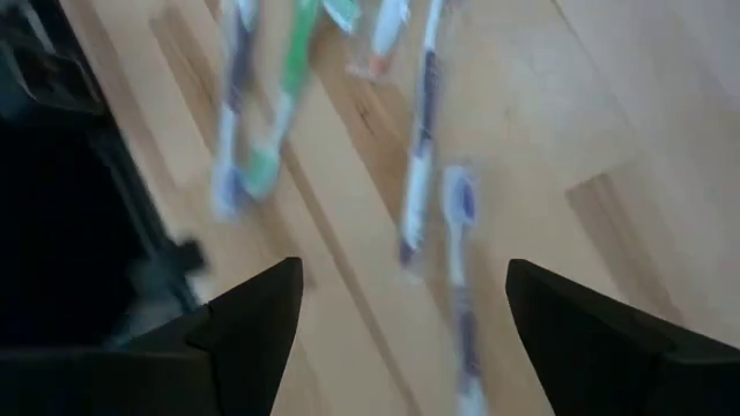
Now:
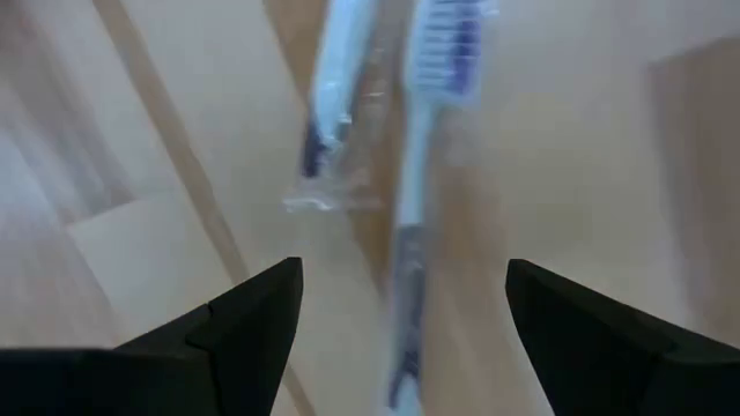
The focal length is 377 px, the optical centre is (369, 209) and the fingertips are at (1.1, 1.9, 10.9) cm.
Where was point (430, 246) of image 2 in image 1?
[471, 296]
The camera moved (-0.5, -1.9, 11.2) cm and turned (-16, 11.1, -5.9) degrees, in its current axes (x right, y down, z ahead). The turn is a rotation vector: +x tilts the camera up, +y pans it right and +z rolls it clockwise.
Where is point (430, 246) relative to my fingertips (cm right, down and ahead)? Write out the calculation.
Same point in image 1: (471, 296)
Lens distortion: small
With the camera's turn undone = (471, 296) rotated by (16, -11.1, 5.9) degrees = (390, 194)
Parallax in y = 194 - 246 = -52 px
Pixels from centre = 194 - 209 = -15 px
Depth = (focal length * move down - pixels from centre * move ahead) / parallax = (377 * (-1.9) - (-15) * 11.2) / (-52) = (-716.3 - (-168)) / (-52) = -548.3 / (-52) = 10.5 cm
Right of the camera = (x - centre x) * depth / focal length = (430 - 369) * 10.5 / 377 = 1.7 cm
Down from the camera = (y - centre y) * depth / focal length = (246 - 209) * 10.5 / 377 = 1.0 cm
Offset = (right, down, depth) - fingertips = (1.7, 1.0, 10.5) - (1.1, 1.9, 10.9) = (0.6, -0.9, -0.4) cm
If I closed now, would that point be between the fingertips? yes
